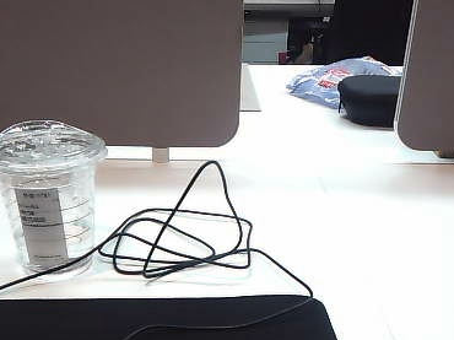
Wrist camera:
the white sticker at [38, 204]_width ... 3 centimeters
the lid at [32, 146] distance from lens ... 44 centimeters
